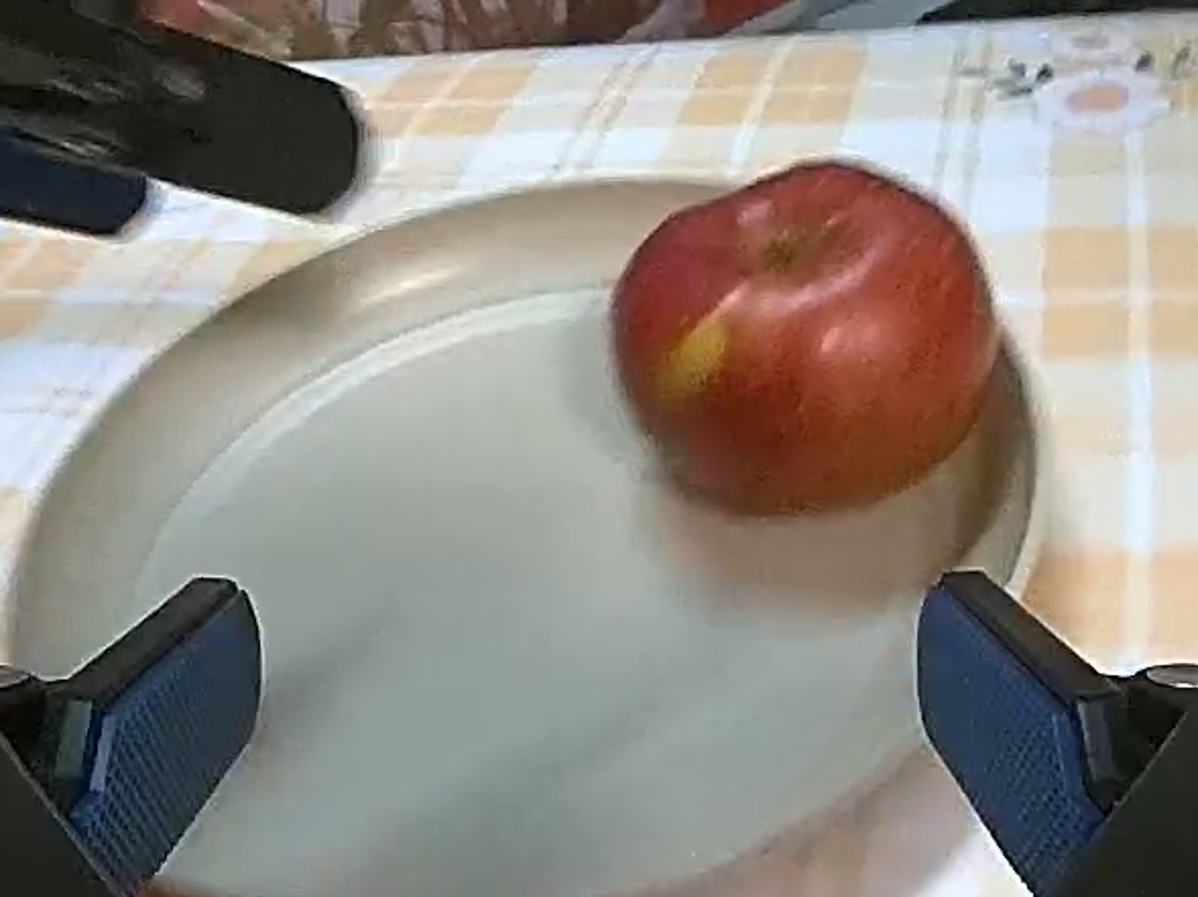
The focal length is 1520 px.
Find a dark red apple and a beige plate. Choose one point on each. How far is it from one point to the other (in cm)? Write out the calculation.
Dark red apple: pixel (800, 326), depth ≈ 24.6 cm
Beige plate: pixel (552, 692), depth ≈ 25.8 cm
Gap across the image ≈ 7.7 cm
Depth gap = 25.8 − 24.6 = 1.2 cm
Distance = √(gap across the image² + depth gap²) = √(7.7² + 1.2²) = 7.8 cm
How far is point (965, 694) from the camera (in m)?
0.119
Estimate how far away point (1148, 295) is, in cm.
31.8
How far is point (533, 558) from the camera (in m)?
0.286
